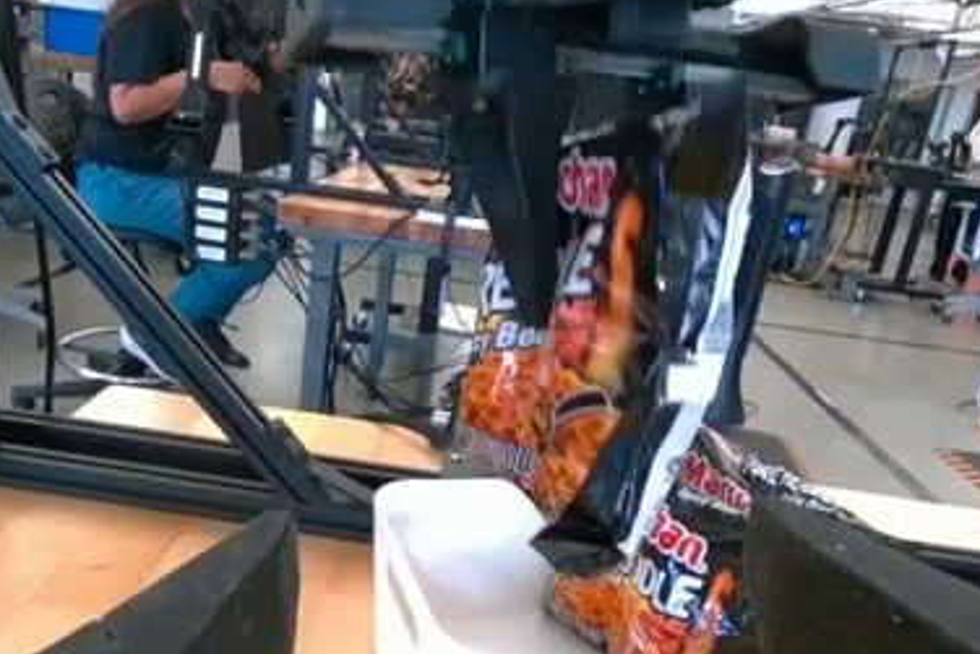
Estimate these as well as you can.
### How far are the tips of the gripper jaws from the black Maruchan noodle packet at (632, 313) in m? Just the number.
0.154

